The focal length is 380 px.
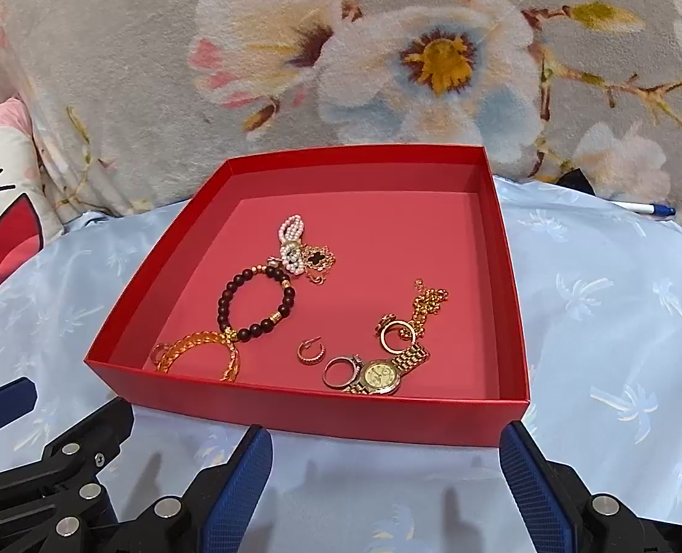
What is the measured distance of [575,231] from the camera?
0.270 meters

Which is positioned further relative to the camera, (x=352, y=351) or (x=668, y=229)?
(x=668, y=229)

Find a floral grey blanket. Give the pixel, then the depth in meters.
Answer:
(446, 45), 0.294 meters

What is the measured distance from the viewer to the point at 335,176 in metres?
0.346

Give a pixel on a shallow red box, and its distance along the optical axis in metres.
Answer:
[323, 413], 0.161 metres

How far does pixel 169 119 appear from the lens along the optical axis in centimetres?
41.0

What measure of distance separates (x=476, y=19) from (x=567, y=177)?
0.199 metres

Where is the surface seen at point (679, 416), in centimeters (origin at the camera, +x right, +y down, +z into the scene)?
(20.3, 7.7, 14.8)

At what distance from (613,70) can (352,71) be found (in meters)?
0.254

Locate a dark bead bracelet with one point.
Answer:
(256,305)

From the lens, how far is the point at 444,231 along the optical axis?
11.52 inches

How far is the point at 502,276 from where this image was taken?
206 millimetres

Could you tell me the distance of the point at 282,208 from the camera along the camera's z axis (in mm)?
352

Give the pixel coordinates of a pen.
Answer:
(645,209)

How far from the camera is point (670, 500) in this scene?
110mm

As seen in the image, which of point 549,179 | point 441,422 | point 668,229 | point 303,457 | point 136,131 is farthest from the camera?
point 136,131

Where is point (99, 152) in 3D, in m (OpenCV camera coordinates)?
(-0.352, -0.191, 0.450)

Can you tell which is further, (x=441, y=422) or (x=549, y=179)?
(x=549, y=179)

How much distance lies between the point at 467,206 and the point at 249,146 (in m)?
0.261

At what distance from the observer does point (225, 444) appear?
18.5 cm

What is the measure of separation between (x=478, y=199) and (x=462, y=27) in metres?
0.166

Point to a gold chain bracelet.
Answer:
(200, 351)

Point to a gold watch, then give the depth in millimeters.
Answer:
(384, 376), 199 millimeters
